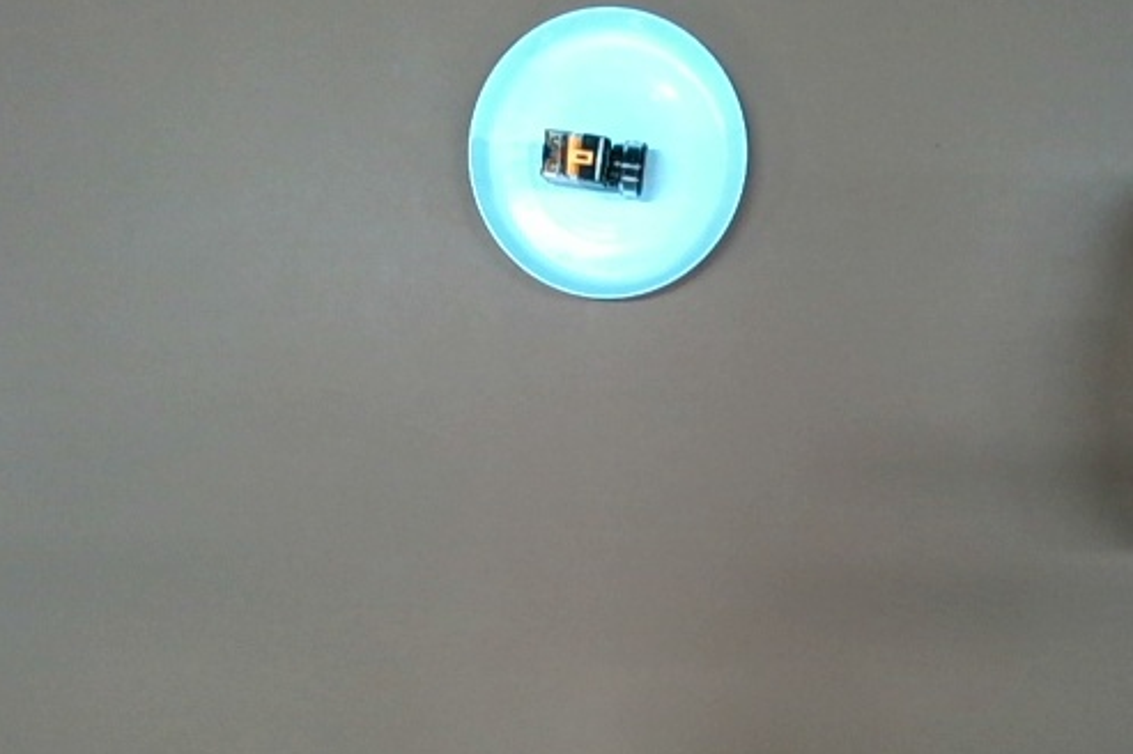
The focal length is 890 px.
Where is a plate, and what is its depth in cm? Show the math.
Location: (610, 72)
Edges: (607, 8), (607, 297)
Apparent span = 297 − 8 = 289 px
True span ≈ 18.6 cm
Distance = focal length × true span / apparent span = 890 × 18.6 / 289 = 57.3 cm
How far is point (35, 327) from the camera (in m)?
0.644
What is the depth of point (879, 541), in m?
0.639
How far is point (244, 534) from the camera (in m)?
0.662
